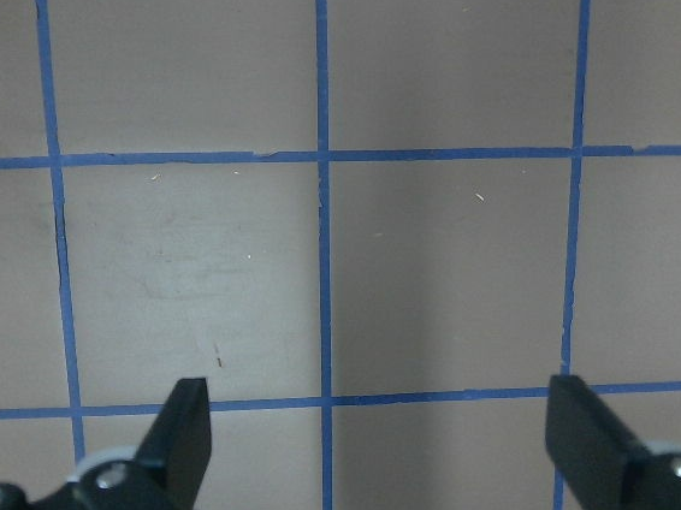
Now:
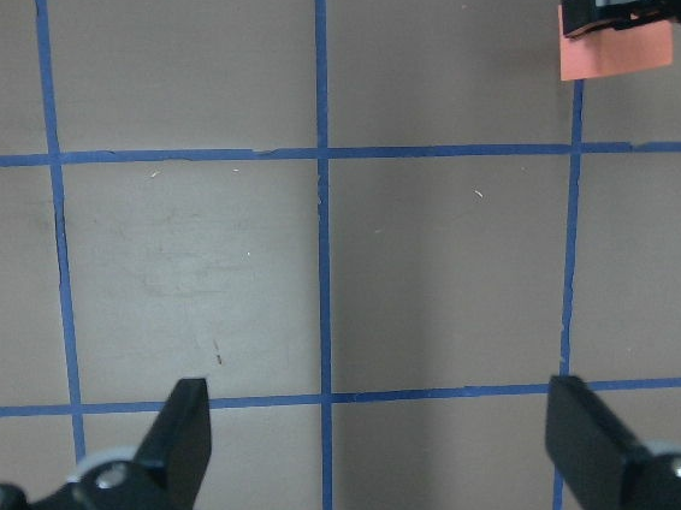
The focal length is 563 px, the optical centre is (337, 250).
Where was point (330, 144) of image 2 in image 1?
[330, 147]
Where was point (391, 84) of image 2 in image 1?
[392, 87]
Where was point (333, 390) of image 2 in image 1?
[334, 393]
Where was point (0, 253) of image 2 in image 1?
[0, 255]
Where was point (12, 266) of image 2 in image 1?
[12, 268]
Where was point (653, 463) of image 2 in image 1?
on the gripper
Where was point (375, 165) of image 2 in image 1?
[376, 168]
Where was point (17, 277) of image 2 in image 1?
[17, 279]
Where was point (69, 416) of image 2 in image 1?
[68, 419]
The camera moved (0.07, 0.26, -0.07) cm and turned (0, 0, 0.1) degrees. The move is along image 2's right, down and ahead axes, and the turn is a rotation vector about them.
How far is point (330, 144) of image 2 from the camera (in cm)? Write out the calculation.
In image 1: (330, 147)
Lens distortion: small
Corrected for the turn = (330, 147) rotated by (0, 0, -0.1) degrees = (330, 147)
Disparity in y = 147 - 144 = 3 px, too small to triangulate
Depth ≈ 51.5 cm
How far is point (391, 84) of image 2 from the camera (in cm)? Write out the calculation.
In image 1: (392, 87)
Lens distortion: small
Corrected for the turn = (392, 87) rotated by (0, 0, -0.1) degrees = (392, 87)
Disparity in y = 87 - 84 = 3 px, too small to triangulate
Depth ≈ 51.0 cm
